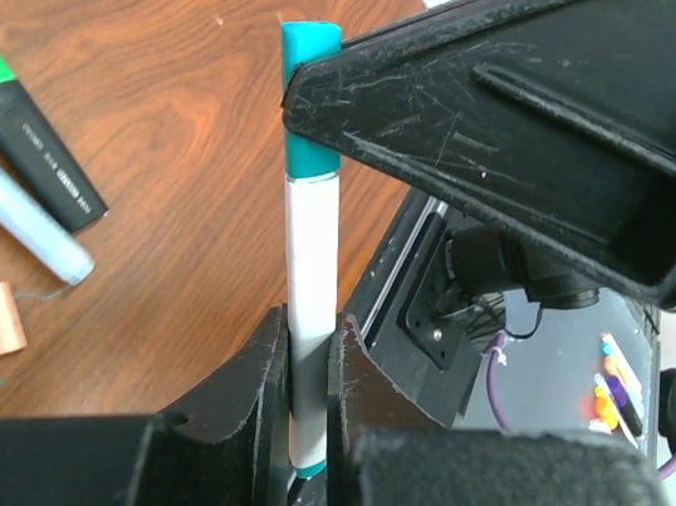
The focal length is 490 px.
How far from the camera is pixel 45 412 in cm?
22.3

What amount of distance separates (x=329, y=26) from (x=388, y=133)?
0.077 ft

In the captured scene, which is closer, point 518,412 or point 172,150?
point 172,150

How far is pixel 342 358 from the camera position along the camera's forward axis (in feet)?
0.336

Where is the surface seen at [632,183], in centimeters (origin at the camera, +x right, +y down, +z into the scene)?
(5.6, -1.3, 9.2)

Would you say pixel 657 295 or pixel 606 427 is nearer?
pixel 657 295

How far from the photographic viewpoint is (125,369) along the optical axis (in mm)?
250

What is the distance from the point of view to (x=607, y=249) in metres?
0.098

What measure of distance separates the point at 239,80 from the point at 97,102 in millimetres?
102

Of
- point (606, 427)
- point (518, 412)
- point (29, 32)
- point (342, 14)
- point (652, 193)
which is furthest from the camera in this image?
point (606, 427)

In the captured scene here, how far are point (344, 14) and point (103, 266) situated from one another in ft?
1.027

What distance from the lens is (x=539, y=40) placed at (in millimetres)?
84

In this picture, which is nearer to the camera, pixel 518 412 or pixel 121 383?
pixel 121 383

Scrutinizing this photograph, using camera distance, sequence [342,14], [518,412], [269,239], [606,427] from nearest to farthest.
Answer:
1. [269,239]
2. [342,14]
3. [518,412]
4. [606,427]

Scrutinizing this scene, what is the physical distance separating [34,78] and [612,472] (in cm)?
29.2

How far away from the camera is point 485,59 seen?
0.281 feet

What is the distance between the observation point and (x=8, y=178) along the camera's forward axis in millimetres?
214

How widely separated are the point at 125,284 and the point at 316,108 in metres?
0.202

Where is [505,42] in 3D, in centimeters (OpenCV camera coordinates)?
(2.9, -3.7, 8.4)

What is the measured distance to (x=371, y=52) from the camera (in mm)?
86

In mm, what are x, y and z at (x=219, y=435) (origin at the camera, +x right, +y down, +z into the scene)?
(-16, 25, 68)

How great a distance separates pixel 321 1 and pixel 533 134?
0.379m

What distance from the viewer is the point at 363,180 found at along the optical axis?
16.08 inches
